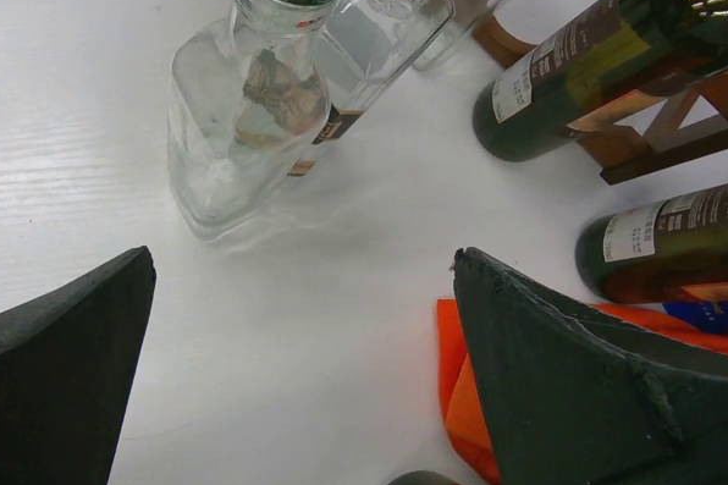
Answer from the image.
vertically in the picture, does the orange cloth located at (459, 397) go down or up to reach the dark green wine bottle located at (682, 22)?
Up.
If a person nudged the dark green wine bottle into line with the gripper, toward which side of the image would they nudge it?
Left.
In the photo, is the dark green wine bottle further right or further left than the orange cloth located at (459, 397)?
Right.
